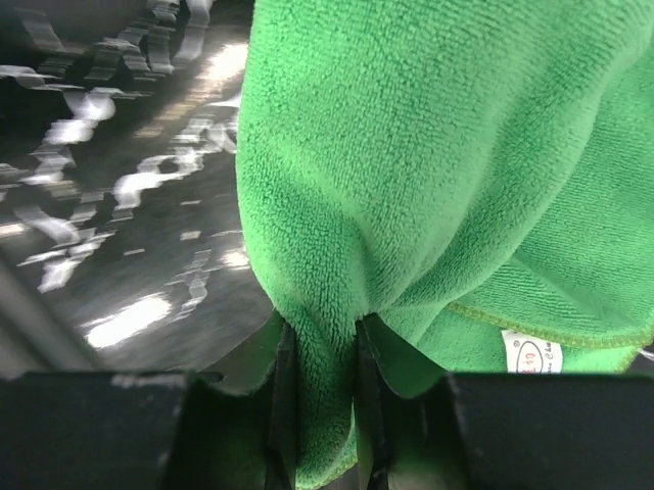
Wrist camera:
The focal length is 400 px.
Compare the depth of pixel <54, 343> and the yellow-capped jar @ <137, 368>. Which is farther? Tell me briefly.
I'd need a view that shows the yellow-capped jar, and this one doesn't.
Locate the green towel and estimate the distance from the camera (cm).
<429, 154>, 10.6cm
